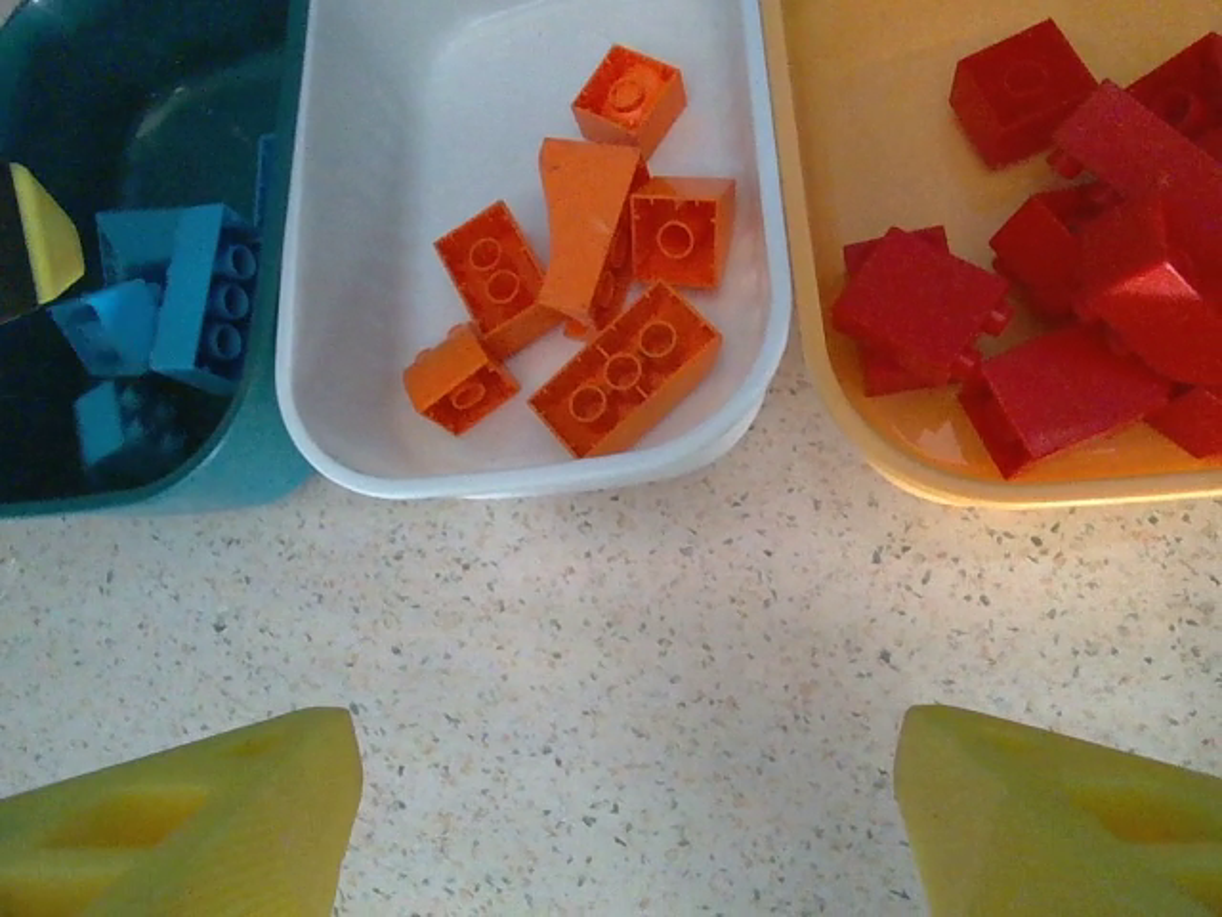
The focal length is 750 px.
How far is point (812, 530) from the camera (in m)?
0.250
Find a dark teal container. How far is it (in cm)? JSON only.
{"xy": [138, 104], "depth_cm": 36.3}
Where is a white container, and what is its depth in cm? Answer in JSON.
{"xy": [430, 100], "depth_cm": 32.6}
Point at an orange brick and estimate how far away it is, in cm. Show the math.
Pixel: (613, 392)
Edge pixels: (560, 440), (700, 313)
Apparent size = √((700 − 560)² + (440 − 313)²) = 189 px
Real size ≈ 6.4 cm
Depth = focal length × real size / apparent size = 750 × 6.4 / 189 = 25.4 cm
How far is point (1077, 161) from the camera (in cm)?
21.4
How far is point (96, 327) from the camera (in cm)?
26.9
